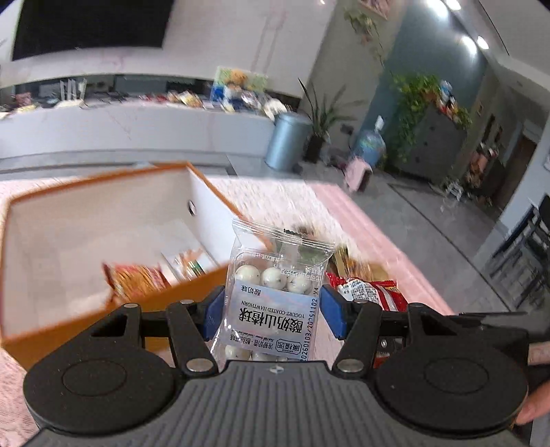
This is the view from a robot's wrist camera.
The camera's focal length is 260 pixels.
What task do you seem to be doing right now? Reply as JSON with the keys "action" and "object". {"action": "holding up or moving a package", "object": "clear bag with round white items inside"}
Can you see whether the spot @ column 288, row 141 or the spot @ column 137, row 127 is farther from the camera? The spot @ column 288, row 141.
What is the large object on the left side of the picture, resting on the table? An open box
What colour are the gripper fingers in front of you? The gripper fingers are black.
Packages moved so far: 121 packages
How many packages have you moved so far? 121 packages
